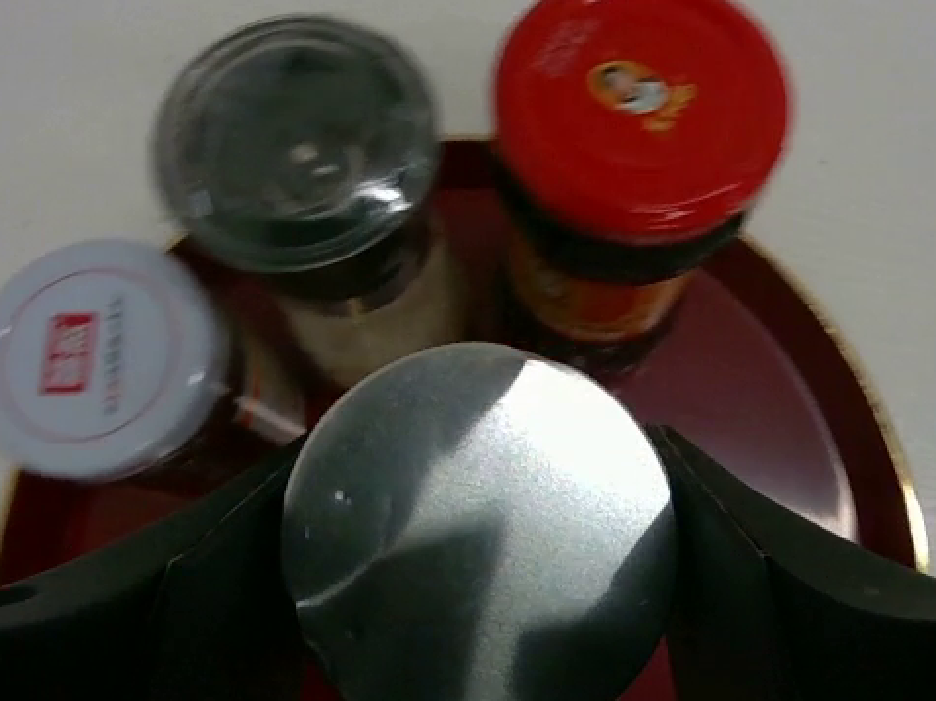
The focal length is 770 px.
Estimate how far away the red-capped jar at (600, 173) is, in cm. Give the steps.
Actual size ~ 5.9 cm
Edges: (499, 179), (775, 163)
Apparent size = sqrt((775 - 499)**2 + (179 - 163)**2) = 276 px
Depth = focal length * actual size / apparent size = 770 * 5.9 / 276 = 16.5 cm
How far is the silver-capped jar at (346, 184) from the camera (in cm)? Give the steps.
Actual size ~ 5.3 cm
Edges: (203, 246), (437, 146)
Apparent size = sqrt((437 - 203)**2 + (246 - 146)**2) = 254 px
Depth = focal length * actual size / apparent size = 770 * 5.3 / 254 = 16.1 cm
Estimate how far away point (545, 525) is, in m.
0.109
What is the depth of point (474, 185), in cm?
30.5
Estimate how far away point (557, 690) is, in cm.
10.5
